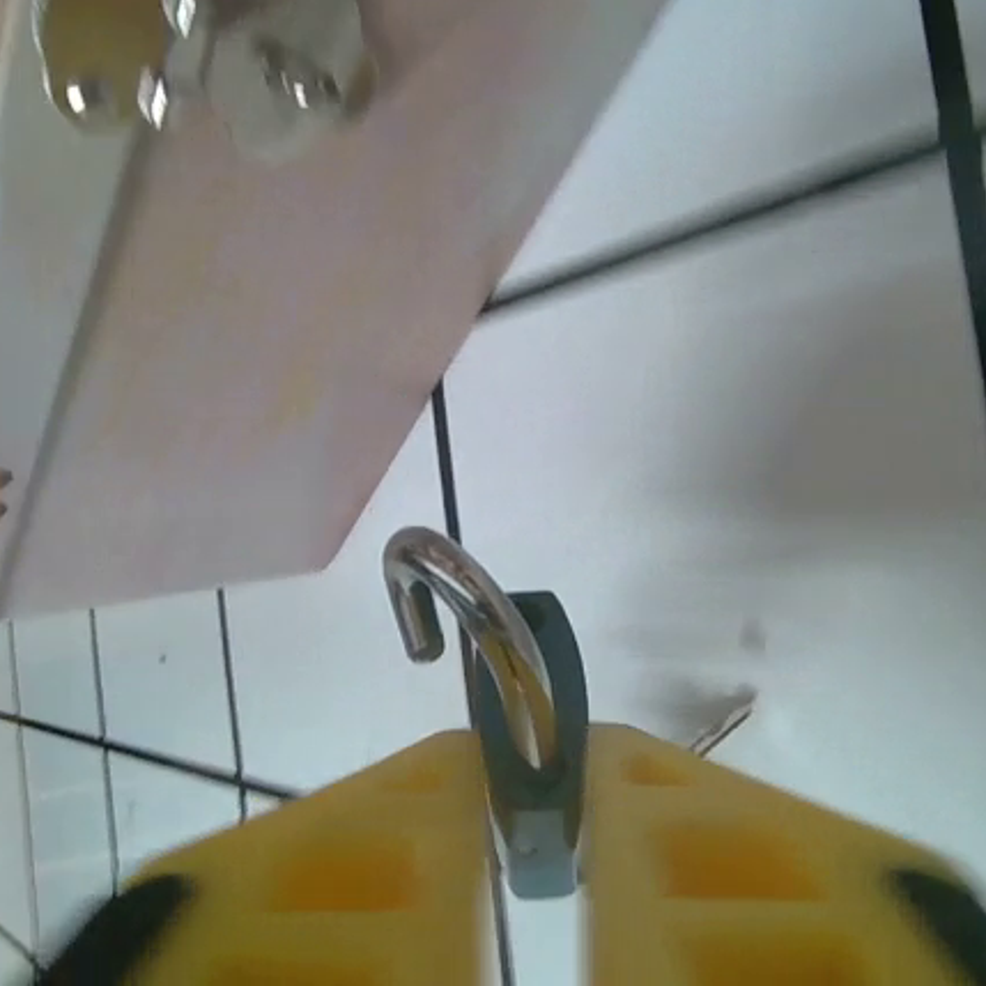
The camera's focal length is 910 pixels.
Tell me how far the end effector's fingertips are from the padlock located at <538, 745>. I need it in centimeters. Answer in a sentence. The distance from the fingertips to the padlock located at <538, 745> is 0.4 centimeters.
